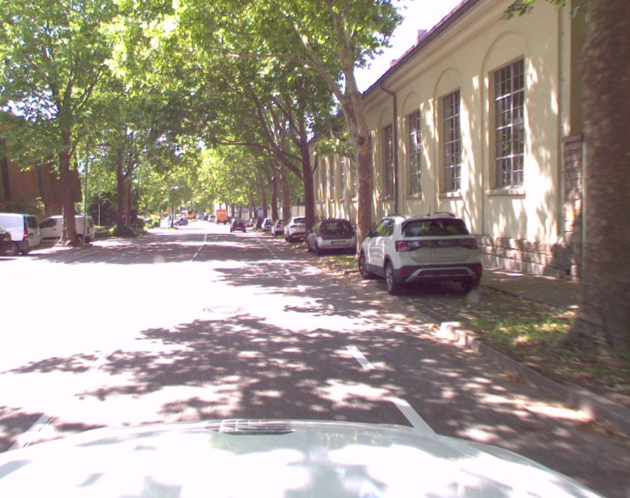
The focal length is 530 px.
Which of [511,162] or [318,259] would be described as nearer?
[511,162]

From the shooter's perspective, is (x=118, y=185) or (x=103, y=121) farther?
(x=118, y=185)

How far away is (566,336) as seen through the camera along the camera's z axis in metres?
5.79

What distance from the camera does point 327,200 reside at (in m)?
40.8

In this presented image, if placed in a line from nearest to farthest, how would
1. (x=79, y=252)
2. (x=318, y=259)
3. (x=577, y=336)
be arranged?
(x=577, y=336) → (x=318, y=259) → (x=79, y=252)

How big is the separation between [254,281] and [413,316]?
5362mm

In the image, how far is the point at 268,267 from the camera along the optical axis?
56.1 ft

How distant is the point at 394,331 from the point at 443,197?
11895 millimetres

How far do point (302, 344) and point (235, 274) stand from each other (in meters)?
8.59

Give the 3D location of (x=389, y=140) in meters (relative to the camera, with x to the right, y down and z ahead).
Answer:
(3.29, -5.11, 25.48)

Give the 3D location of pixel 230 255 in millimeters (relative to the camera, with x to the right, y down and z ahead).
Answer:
(-3861, 246, 22859)

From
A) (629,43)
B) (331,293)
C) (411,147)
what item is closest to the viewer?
(629,43)

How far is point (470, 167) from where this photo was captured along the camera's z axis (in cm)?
1651

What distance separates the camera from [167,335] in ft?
23.1

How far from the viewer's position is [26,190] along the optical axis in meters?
31.7

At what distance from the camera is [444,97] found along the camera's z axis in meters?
18.8

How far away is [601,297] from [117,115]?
22865mm

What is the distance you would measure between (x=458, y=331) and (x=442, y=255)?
347cm

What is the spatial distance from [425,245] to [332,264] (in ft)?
22.1

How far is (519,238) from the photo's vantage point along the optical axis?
1405 cm

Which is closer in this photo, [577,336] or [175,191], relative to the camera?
[577,336]

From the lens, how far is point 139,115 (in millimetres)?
22241

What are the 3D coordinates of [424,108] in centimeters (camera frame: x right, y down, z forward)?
(383, -508, 1984)
